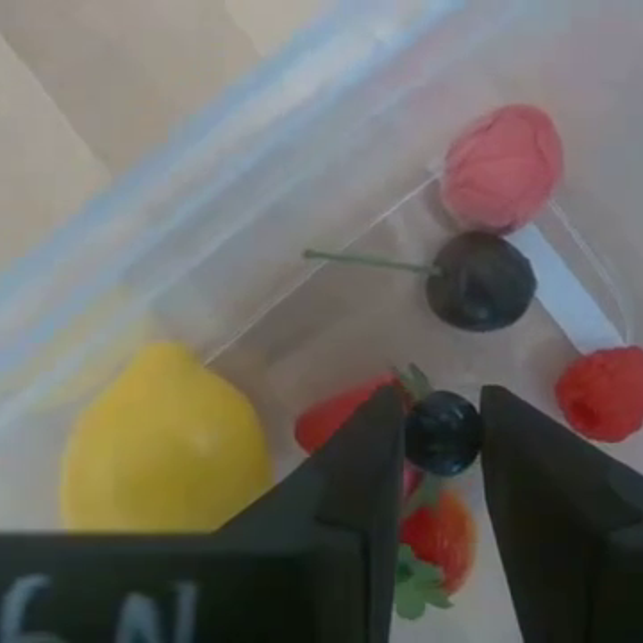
How far to the left or right of where the gripper is pointing is the yellow lemon near (165, 445)?
[1] right 6 cm
[2] left 6 cm
Answer:
[2]
Which gripper-frame move puts the fingers right at the strawberry near (433, 534)?
[1] left 0 cm / up 4 cm / forward 2 cm
[2] left 0 cm / down 4 cm / forward 2 cm
Answer:
[2]
Gripper tips nearest to the red berry near (608, 393) or the small dark berry near (443, 429)?
[1] the red berry
[2] the small dark berry
Answer:
[2]
Does the ray from the fingers go within 4 cm of the dark cherry near (481, 283)?
[1] No
[2] Yes
Answer:
[2]
Where along the depth axis is the dark cherry near (481, 283), counting from the camera?
[1] 13 cm
[2] 7 cm
Answer:
[1]
Estimate depth: the yellow lemon near (165, 445).
[1] 21 cm
[2] 6 cm
[3] 39 cm
[4] 11 cm
Answer:
[4]
